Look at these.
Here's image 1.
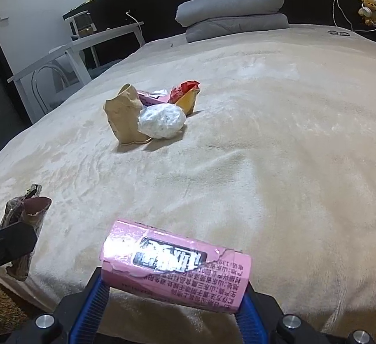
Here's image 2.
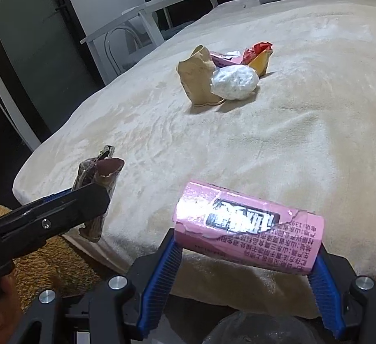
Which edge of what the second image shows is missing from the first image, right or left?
left
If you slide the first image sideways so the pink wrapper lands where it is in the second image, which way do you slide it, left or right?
right
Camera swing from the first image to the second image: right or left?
left
